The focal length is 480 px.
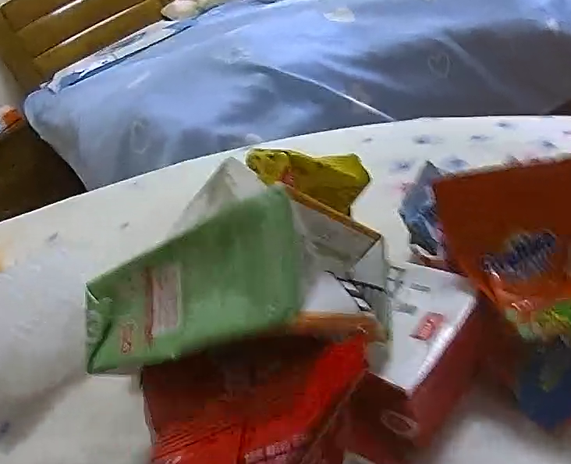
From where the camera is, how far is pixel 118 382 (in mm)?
201

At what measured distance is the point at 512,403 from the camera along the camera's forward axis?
13.2 centimetres

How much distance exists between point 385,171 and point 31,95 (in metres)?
2.088

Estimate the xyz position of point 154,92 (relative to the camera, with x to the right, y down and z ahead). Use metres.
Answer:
(-0.142, -0.167, 0.527)

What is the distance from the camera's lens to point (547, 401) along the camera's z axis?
0.123 m

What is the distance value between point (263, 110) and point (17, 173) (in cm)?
183.6

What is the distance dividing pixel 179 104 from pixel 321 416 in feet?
1.474

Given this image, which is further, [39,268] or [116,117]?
[116,117]

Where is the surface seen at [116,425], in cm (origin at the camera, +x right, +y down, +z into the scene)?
(-7.0, 7.8, 17.8)

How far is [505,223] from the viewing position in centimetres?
13.4

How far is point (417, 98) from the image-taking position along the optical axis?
1.843 feet

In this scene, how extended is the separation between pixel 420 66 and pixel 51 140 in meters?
1.221

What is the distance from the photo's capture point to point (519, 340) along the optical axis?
0.129m

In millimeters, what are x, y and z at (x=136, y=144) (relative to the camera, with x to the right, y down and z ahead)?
(-157, -102, 506)

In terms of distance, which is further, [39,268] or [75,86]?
[75,86]

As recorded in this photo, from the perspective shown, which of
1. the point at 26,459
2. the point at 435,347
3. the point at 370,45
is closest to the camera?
the point at 435,347

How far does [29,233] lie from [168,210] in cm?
20.0

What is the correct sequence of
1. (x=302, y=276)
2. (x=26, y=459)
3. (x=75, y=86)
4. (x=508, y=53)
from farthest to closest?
(x=75, y=86) > (x=508, y=53) > (x=26, y=459) > (x=302, y=276)

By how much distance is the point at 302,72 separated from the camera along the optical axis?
508 mm

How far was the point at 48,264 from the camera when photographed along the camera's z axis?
0.228 m

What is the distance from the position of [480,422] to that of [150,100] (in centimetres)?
48.8

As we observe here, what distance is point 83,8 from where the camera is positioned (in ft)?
6.871

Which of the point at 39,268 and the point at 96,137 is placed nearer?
the point at 39,268
